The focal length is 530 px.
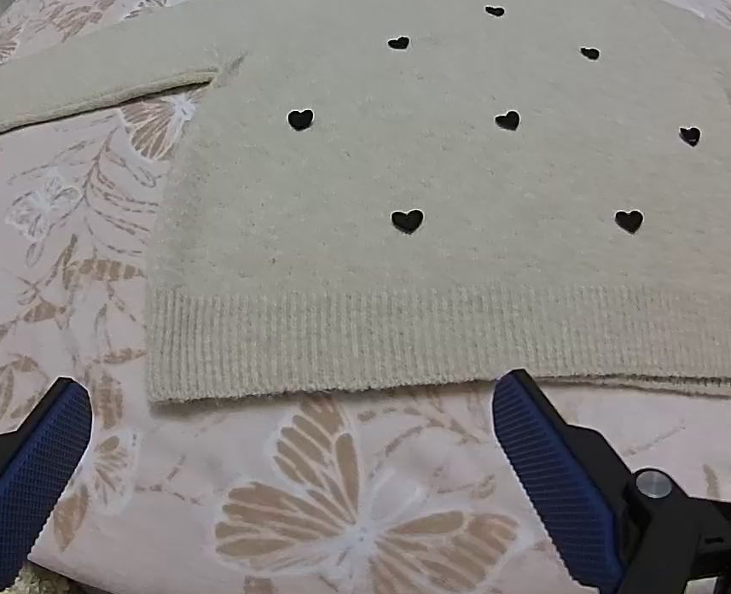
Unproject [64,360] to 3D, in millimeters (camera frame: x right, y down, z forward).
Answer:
(-184, 45, 287)

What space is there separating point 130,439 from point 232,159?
20.9cm

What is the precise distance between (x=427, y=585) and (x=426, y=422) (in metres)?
0.086

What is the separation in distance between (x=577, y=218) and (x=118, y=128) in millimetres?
379

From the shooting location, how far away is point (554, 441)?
9.3cm

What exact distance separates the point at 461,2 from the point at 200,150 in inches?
12.65

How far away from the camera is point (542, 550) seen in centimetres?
23.6

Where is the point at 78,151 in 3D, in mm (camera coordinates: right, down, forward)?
(-246, -122, 392)

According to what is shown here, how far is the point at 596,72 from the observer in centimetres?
40.9

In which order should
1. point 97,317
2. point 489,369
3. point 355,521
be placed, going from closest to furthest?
point 355,521, point 489,369, point 97,317

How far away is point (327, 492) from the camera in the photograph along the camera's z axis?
0.831ft

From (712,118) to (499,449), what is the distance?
348 mm

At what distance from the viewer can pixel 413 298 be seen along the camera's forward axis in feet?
0.981

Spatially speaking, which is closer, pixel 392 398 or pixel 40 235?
pixel 392 398

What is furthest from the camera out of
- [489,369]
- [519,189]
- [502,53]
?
[502,53]

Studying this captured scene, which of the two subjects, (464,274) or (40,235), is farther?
(40,235)

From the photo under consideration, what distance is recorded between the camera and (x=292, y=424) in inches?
10.65

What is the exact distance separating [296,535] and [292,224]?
0.619 ft

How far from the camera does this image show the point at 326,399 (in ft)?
0.908

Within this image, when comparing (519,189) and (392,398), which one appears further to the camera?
(519,189)

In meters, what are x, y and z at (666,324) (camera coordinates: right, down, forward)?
(0.183, 0.022, 0.282)

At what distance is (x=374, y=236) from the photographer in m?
0.325

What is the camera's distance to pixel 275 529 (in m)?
0.246
